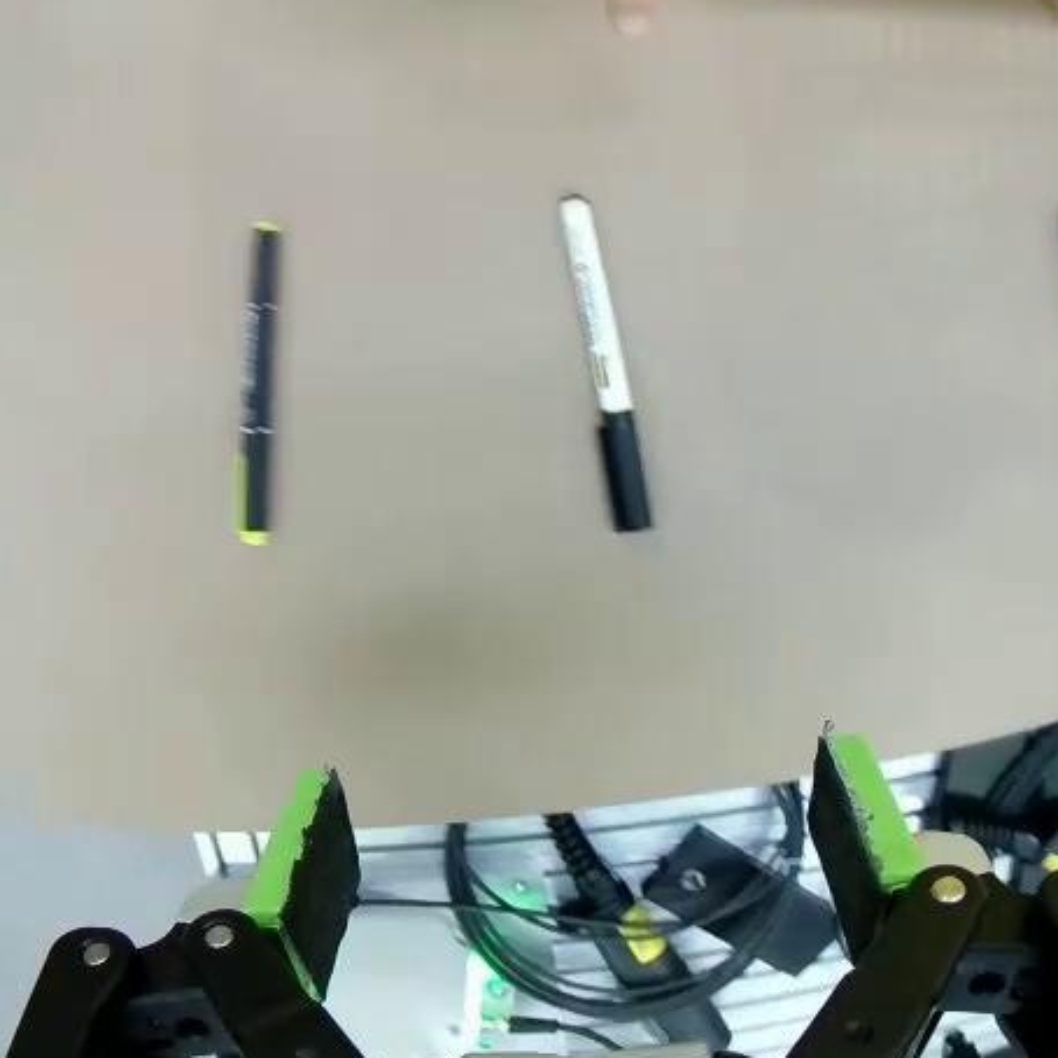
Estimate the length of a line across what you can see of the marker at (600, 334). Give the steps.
Real size ≈ 13.7 cm
Edge pixels: (577, 197), (633, 530)
Size in the image = sqrt((633 - 577)^2 + (530 - 197)^2) = 338 px
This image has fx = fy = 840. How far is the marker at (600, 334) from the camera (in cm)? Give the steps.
Depth = focal length * real size / size in the image = 840 * 13.7 / 338 = 34.0 cm
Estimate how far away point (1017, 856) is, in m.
0.48
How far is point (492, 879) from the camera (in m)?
0.52
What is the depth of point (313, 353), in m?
0.34
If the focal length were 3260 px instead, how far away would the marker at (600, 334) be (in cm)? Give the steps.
Depth = focal length * real size / size in the image = 3260 * 13.7 / 338 = 132.1 cm
